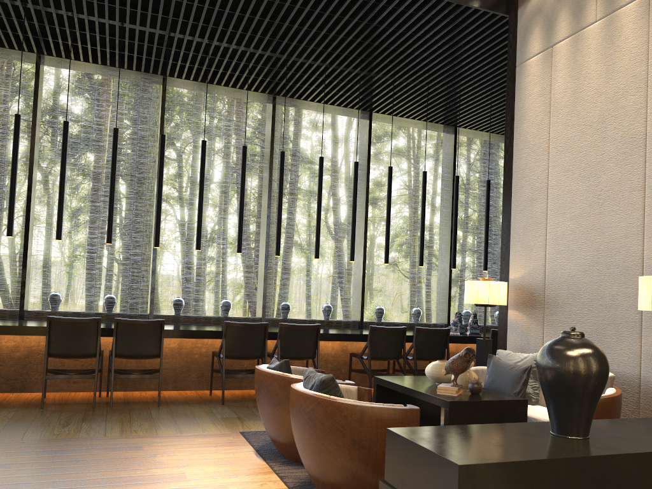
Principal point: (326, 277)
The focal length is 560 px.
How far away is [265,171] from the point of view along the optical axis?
8.13 m

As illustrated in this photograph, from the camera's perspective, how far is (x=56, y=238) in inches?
232

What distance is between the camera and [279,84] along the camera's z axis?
760cm

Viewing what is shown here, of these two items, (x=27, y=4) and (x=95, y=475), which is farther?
(x=27, y=4)

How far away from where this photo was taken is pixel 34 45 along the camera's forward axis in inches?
262

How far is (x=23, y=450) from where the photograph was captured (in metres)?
3.73

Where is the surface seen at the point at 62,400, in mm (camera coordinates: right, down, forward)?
(-2547, 1183, 5452)

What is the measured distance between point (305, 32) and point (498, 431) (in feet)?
17.8

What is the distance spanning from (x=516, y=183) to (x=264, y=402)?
124 inches

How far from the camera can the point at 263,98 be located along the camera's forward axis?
26.5 ft

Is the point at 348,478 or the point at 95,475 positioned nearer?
the point at 348,478

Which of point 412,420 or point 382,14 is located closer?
point 412,420

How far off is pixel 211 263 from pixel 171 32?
574 inches

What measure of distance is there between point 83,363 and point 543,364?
492 centimetres

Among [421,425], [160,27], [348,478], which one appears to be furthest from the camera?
[160,27]

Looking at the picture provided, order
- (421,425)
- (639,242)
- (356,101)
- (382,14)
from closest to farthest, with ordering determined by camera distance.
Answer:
(639,242) → (421,425) → (382,14) → (356,101)

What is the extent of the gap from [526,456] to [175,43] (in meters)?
5.98

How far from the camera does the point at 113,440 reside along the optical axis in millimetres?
4083

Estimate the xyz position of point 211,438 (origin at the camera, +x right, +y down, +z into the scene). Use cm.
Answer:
(-87, 121, 426)

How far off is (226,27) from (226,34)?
0.09m

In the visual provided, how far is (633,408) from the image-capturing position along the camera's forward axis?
3954 millimetres

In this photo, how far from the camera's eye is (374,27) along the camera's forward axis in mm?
6330

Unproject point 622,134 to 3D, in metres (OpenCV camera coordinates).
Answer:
(2.20, -1.07, 4.18)
